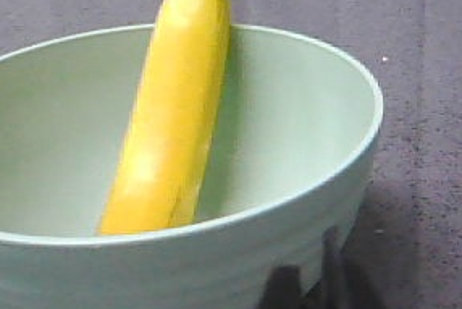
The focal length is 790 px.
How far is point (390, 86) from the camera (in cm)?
58.3
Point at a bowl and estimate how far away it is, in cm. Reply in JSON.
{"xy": [2, 160], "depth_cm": 38.7}
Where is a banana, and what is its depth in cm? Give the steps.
Pixel: (167, 144)
Edges: (137, 95), (215, 116)
Size in the image = √((215 - 137)² + (116 - 95)²) = 81 px
True size ≈ 3.8 cm
Depth = focal length · true size / size in the image = 790 · 3.8 / 81 = 37.1 cm
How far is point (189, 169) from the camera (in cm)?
36.4
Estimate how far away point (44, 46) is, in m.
0.404
